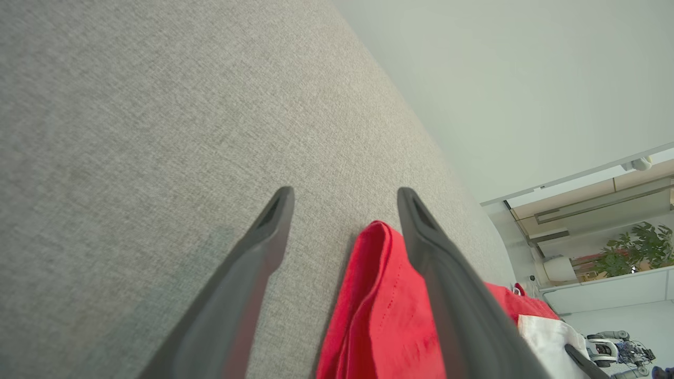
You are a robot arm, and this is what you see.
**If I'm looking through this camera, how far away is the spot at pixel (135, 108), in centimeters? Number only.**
10.7

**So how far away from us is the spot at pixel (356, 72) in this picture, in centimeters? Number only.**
26.8

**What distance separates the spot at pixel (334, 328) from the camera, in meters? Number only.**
0.144

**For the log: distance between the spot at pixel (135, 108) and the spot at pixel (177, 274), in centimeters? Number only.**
7.2

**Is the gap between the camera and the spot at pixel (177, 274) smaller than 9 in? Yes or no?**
yes

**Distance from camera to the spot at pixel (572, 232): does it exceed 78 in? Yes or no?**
yes

